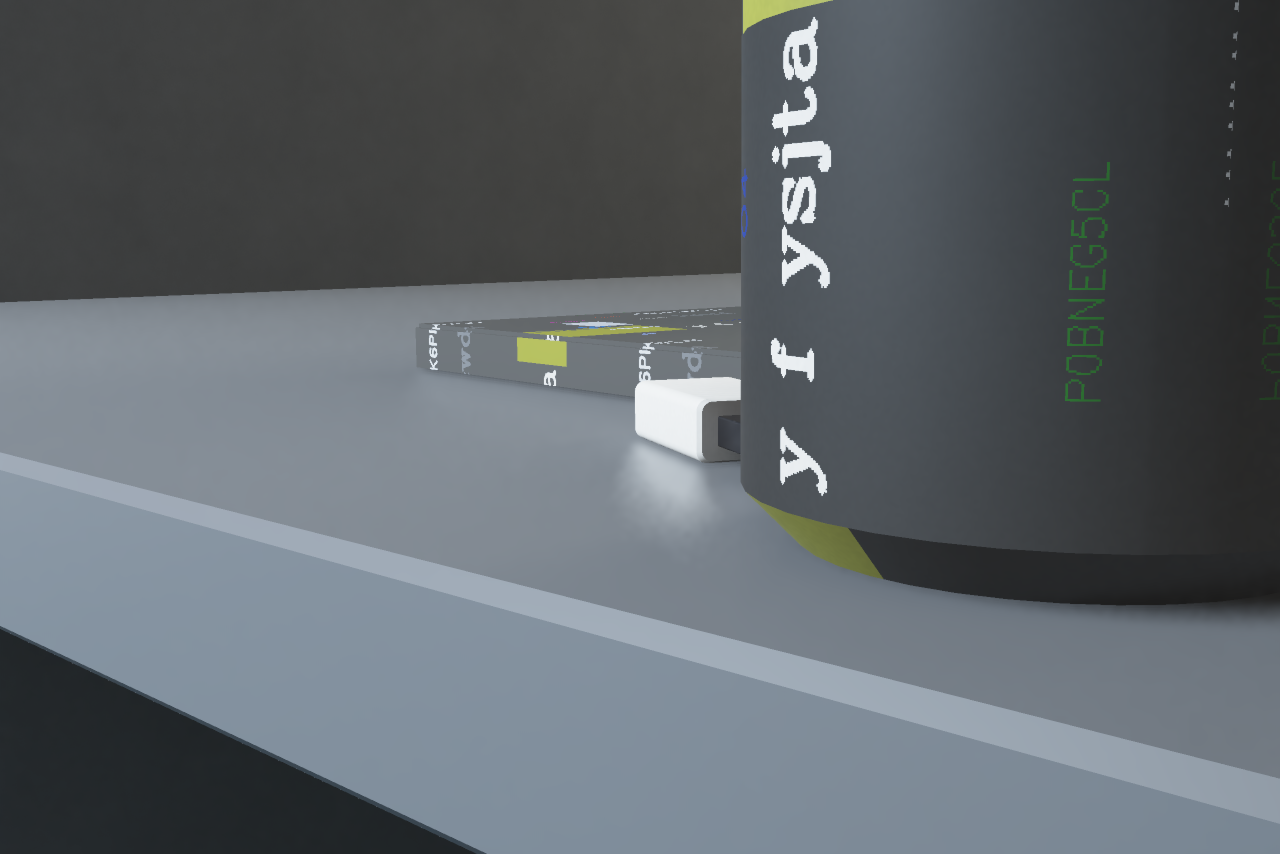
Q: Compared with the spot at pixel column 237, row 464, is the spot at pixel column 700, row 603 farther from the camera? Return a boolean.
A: false
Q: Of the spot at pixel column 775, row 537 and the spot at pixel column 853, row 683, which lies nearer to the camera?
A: spot at pixel column 853, row 683
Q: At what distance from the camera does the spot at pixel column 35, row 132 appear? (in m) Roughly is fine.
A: 0.73
